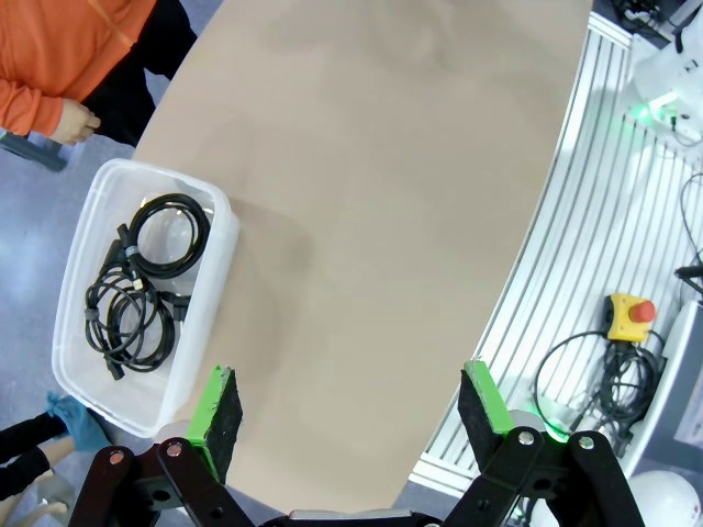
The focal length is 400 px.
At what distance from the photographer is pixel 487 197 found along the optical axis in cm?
51.3

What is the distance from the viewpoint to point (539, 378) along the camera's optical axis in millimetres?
638

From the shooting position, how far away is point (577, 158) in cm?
63.9

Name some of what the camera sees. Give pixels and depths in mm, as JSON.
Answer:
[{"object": "bin", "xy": [82, 276], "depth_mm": 470}]

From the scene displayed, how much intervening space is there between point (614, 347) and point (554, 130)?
0.404m

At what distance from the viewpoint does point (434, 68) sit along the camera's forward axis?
525 mm

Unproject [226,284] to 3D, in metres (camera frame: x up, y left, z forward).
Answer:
(-0.019, 0.172, 0.543)

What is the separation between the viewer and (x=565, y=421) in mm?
621

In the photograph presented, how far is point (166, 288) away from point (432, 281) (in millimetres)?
378

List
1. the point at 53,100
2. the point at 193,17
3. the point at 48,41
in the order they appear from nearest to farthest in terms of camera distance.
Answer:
the point at 48,41 → the point at 53,100 → the point at 193,17

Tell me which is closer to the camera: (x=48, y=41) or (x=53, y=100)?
(x=48, y=41)

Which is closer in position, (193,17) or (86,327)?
(86,327)

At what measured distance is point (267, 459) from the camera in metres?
0.531

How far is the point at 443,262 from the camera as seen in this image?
0.517 meters

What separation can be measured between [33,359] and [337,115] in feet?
6.616

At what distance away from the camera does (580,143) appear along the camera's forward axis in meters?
0.639

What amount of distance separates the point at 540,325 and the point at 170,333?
60.0 centimetres

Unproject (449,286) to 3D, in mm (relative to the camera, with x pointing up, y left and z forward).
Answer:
(-19, -132, 515)
